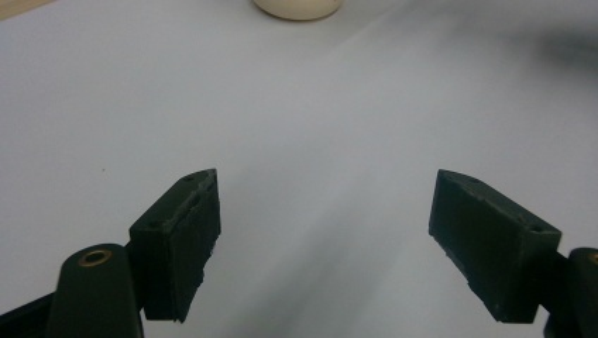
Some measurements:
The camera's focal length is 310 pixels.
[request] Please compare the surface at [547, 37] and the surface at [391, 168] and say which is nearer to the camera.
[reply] The closer one is the surface at [391, 168].
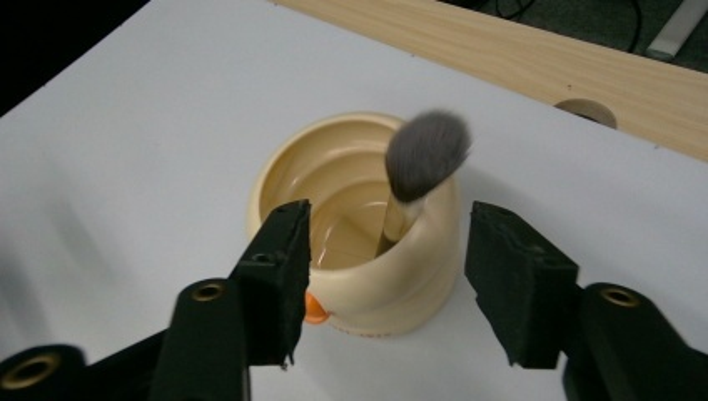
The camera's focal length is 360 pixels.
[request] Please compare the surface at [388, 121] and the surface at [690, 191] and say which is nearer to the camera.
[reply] The closer one is the surface at [388, 121].
